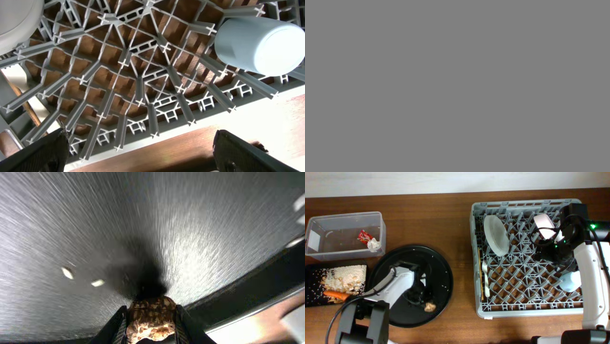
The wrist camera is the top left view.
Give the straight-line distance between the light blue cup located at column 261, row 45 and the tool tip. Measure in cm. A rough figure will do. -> 17 centimeters
